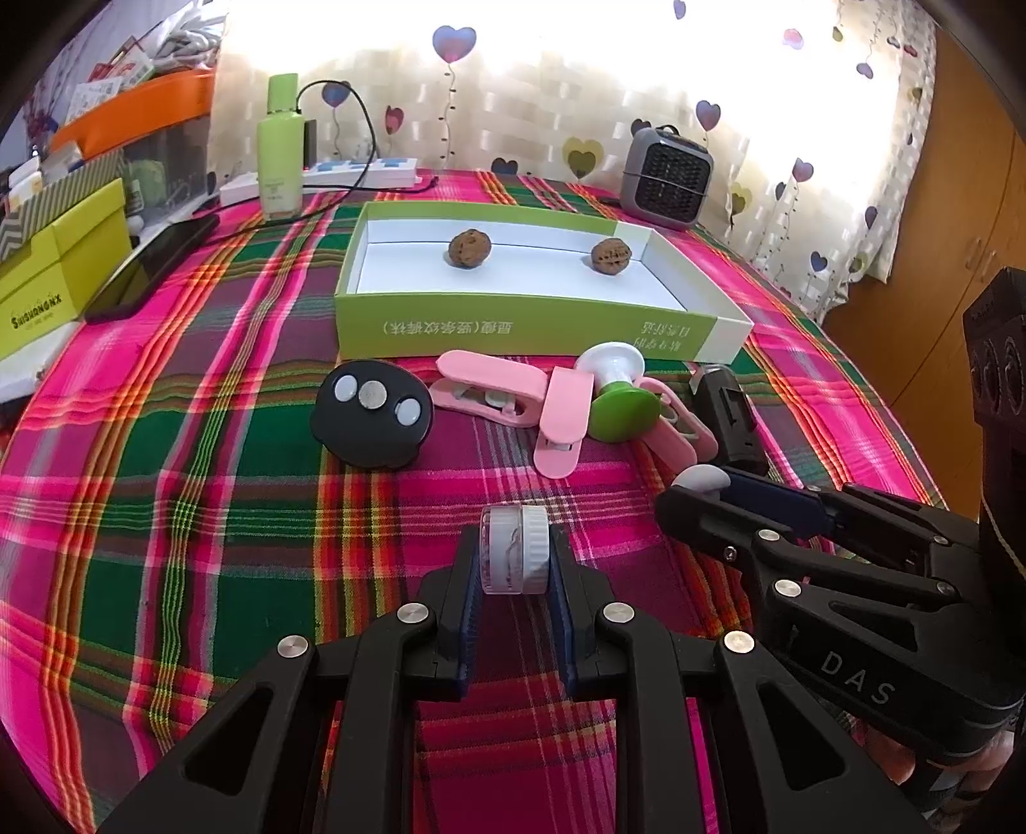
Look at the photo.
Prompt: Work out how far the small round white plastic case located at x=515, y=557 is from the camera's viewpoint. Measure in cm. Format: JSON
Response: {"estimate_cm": 10.5}

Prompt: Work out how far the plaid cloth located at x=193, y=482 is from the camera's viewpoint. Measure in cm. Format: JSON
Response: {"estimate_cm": 11.9}

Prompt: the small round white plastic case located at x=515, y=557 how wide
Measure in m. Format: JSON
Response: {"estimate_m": 0.020}

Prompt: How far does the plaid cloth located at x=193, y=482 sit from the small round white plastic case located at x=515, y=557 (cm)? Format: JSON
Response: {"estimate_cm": 13.0}

